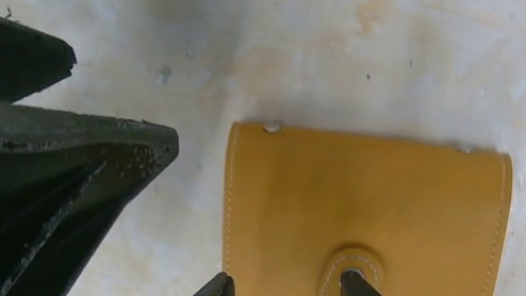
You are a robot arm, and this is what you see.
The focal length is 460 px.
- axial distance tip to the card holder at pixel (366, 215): 3.0 cm
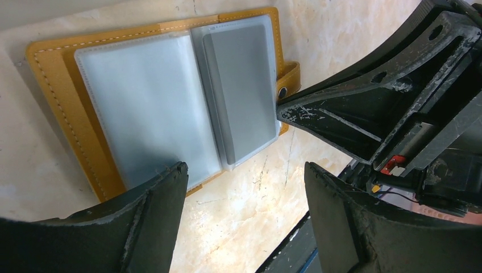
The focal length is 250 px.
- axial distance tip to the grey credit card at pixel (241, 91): 4.8 cm
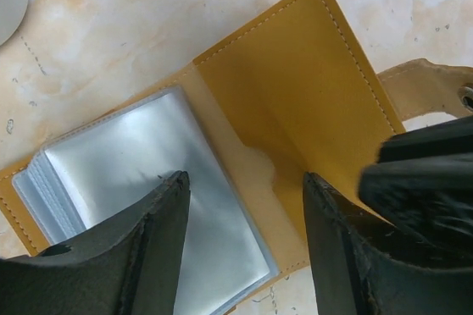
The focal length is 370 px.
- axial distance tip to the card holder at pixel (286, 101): 2.0 cm
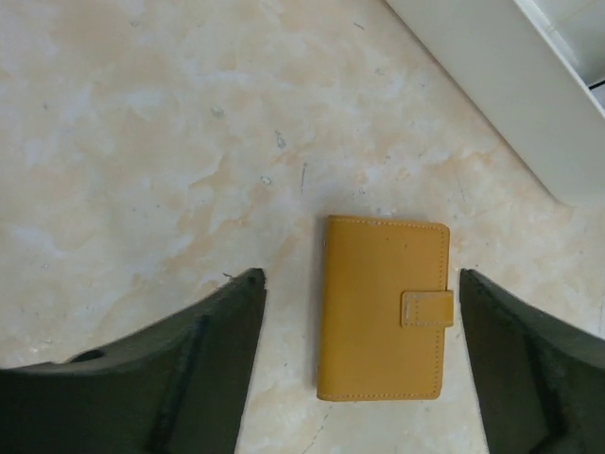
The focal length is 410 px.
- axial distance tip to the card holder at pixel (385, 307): 3.4 cm
